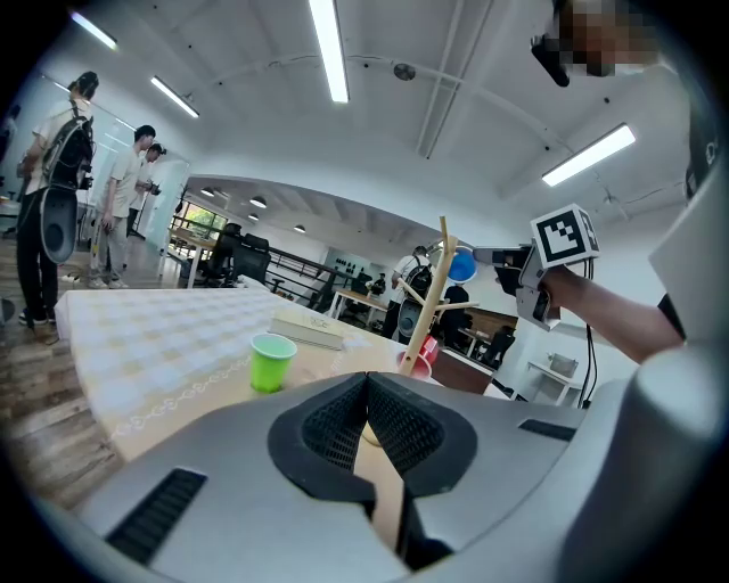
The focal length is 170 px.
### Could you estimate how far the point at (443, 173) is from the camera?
It's 2.711 m away.

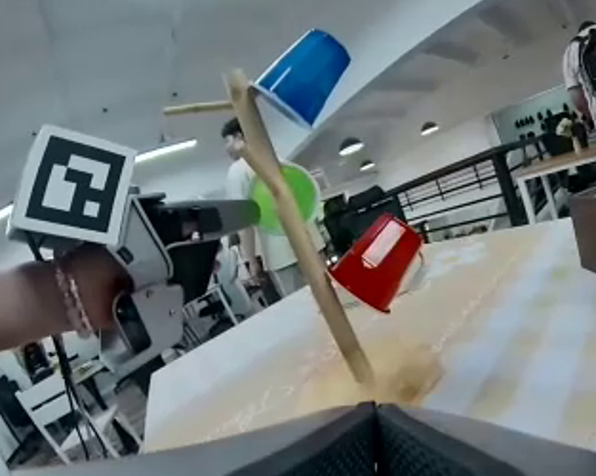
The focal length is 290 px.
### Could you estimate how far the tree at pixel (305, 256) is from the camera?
It's 0.268 m away.

